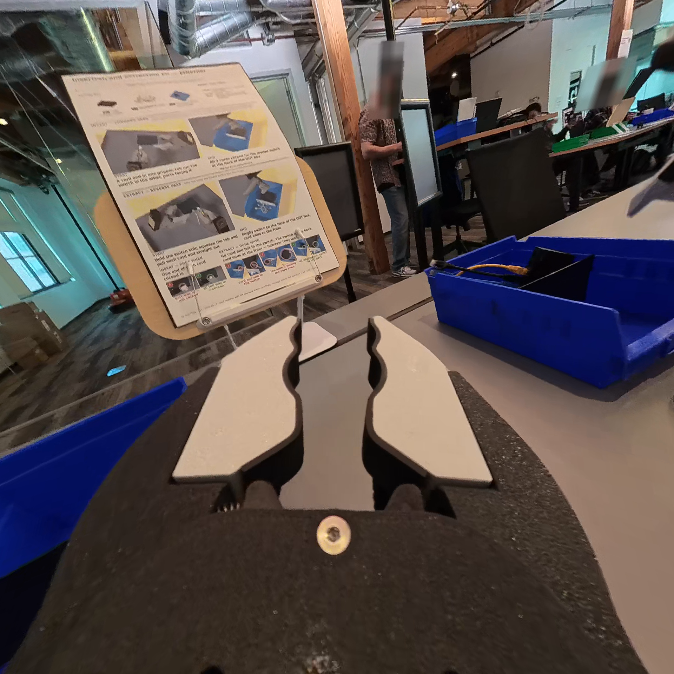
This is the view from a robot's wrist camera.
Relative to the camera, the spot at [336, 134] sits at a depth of 4291 millimeters.
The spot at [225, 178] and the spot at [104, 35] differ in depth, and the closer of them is the spot at [225, 178].
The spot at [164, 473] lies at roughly 62 millimeters from the camera.
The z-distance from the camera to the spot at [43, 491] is 310 millimeters.
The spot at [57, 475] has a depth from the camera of 313 millimeters.
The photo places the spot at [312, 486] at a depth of 294 millimeters.
